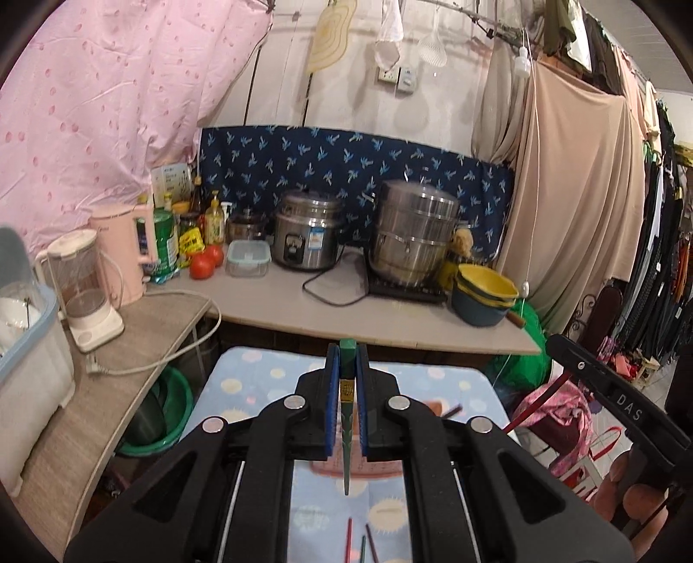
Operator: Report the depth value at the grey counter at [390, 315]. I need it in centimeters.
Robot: ~78.7 cm
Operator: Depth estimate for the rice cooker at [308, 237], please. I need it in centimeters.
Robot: ~87.0 cm
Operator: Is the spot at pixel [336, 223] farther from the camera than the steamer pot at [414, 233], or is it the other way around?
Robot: the spot at pixel [336, 223]
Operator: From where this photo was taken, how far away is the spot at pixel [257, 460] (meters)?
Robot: ~0.047 m
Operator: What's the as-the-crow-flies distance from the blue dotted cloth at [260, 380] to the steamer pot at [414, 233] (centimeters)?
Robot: ~59.1 cm
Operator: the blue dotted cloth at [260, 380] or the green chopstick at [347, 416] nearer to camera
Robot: the green chopstick
